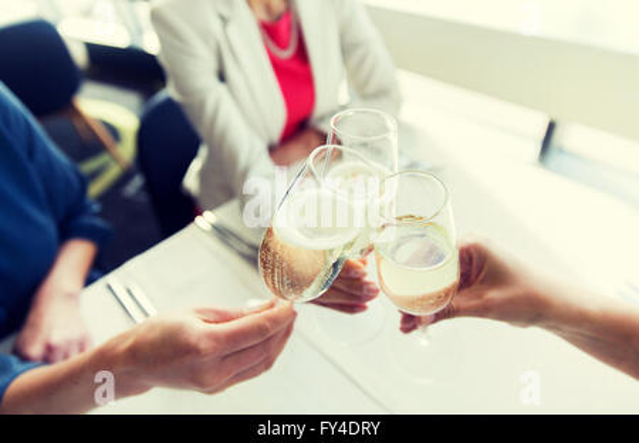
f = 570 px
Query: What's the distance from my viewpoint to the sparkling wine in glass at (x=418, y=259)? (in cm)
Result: Its depth is about 48.9 centimetres.
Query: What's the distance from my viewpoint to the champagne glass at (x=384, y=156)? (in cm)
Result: Its depth is about 54.8 centimetres.
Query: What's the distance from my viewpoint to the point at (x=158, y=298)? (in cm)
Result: Its depth is about 58.5 centimetres.
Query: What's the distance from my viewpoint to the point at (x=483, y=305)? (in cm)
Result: Its depth is about 49.3 centimetres.
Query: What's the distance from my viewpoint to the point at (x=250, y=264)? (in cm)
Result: Its depth is about 61.1 centimetres.
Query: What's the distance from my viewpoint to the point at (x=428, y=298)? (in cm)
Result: Its depth is about 45.6 centimetres.
